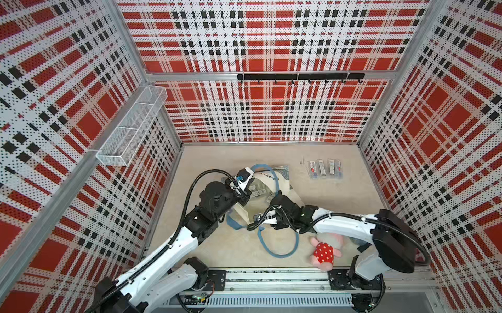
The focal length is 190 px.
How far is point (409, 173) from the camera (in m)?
0.868
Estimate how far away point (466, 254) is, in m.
0.634
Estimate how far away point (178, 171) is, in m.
1.128
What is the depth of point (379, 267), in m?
0.542
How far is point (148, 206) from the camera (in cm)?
94.5
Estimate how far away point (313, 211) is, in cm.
60.4
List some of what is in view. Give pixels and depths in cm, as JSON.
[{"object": "white wire mesh basket", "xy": [119, 150], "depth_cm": 69.4}]
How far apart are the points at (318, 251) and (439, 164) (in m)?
0.567
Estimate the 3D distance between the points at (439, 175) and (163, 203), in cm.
121.6
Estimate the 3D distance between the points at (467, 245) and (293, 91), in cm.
90.7
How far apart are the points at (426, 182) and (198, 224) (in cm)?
88.8
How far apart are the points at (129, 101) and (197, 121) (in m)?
0.388
